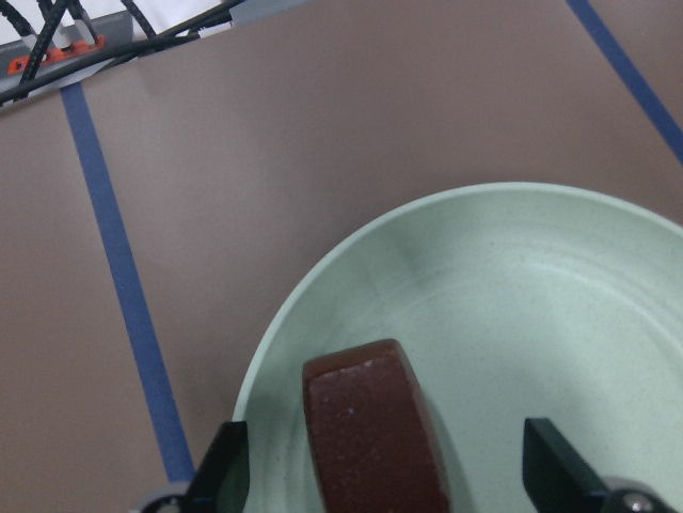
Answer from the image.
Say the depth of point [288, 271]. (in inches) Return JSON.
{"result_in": 7.9}

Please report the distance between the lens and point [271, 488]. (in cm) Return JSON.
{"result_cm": 16.0}

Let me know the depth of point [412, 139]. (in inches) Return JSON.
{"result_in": 8.6}

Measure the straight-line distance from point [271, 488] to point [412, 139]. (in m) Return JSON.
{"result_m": 0.150}

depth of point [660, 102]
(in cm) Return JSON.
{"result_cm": 22.4}

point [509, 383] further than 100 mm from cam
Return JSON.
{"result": true}

